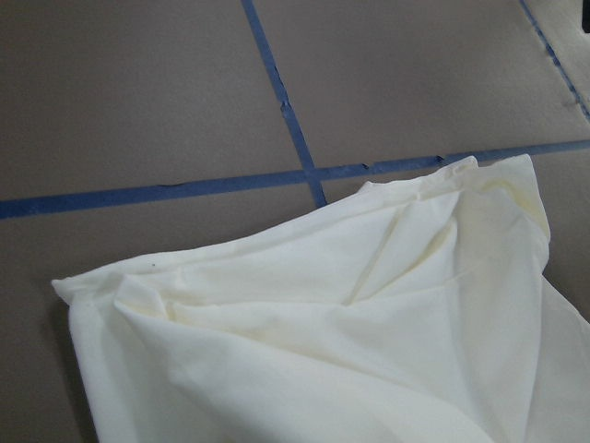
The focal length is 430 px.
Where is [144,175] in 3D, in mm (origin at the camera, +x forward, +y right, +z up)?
(247, -87, 28)

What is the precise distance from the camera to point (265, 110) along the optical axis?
30.5 cm

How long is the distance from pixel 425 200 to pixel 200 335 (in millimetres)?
187

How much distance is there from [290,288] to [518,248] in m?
0.18

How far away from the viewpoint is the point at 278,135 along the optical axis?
0.30 m

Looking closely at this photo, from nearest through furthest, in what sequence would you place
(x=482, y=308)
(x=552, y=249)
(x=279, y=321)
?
(x=279, y=321), (x=482, y=308), (x=552, y=249)

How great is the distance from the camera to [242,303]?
226 millimetres

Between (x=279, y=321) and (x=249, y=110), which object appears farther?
(x=249, y=110)

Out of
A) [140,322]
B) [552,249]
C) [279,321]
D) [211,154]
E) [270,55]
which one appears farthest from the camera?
[552,249]

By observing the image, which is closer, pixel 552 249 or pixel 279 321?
pixel 279 321

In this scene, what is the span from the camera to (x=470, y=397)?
0.883 ft

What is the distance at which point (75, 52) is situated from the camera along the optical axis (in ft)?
0.85

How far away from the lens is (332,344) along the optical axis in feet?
0.78

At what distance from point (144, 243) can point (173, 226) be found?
1.9 centimetres

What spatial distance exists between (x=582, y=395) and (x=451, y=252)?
146 mm

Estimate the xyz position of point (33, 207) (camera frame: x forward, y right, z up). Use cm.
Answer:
(21.6, -13.2, 0.8)

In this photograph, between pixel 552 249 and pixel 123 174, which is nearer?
pixel 123 174

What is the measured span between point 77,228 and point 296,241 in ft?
0.38

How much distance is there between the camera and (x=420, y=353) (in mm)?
265

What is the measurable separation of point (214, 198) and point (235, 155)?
3.6 cm

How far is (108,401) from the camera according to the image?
191 mm

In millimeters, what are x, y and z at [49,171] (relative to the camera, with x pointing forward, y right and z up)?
(226, -130, 28)

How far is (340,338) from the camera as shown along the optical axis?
0.791ft
